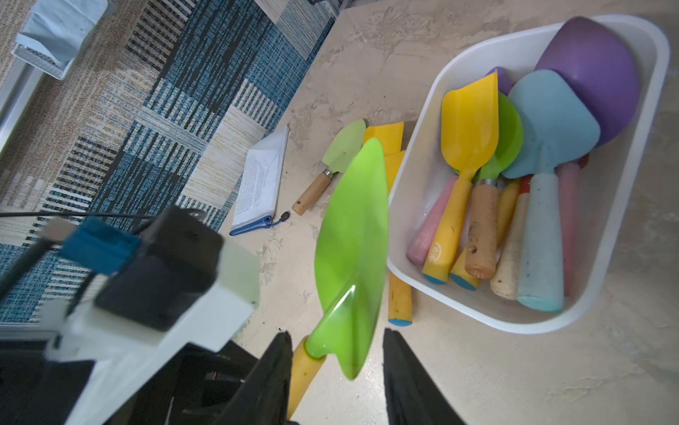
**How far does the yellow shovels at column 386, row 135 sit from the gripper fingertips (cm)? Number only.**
31.1

